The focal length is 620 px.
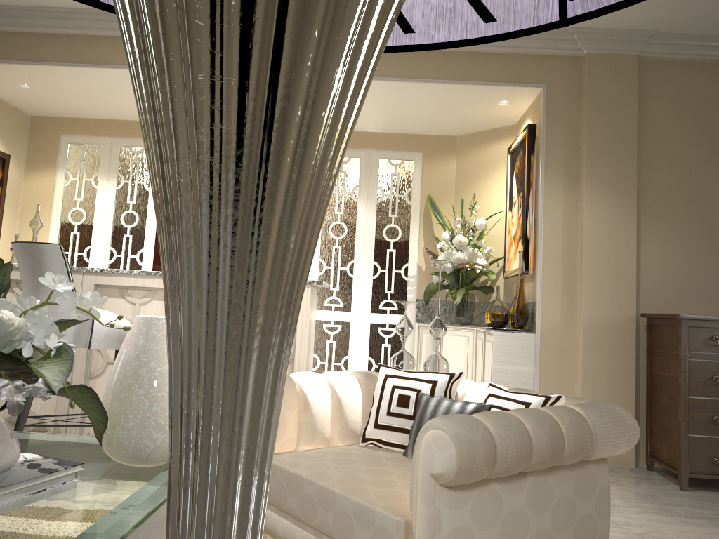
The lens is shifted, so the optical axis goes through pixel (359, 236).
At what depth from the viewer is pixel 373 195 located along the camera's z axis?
15.2 feet

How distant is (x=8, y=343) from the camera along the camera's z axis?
129cm

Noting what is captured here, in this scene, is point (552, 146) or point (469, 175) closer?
point (552, 146)

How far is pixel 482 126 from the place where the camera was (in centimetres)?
439

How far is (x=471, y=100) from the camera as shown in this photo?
12.6 feet

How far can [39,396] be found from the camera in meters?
1.16

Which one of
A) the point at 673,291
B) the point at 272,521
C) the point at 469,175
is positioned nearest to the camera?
the point at 272,521

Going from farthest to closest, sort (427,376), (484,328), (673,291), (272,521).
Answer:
(484,328), (673,291), (427,376), (272,521)

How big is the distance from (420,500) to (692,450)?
2.26 meters

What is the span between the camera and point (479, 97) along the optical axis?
149 inches

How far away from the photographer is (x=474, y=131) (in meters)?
4.52

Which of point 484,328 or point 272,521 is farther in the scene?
point 484,328

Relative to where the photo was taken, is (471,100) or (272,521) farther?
(471,100)

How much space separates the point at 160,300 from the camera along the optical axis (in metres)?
3.07

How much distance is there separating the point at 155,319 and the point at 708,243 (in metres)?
3.05

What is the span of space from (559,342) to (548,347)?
69 mm

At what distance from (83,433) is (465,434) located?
8.07ft

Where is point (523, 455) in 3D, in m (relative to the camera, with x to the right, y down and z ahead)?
(0.33, 0.44, 1.25)

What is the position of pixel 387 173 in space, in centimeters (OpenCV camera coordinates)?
(21, -47, 465)

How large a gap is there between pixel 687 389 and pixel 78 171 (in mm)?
4259

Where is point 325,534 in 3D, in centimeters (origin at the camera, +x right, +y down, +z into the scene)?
(-8, 68, 141)

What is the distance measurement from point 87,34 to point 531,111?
2707mm

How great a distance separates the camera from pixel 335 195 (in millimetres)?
4643
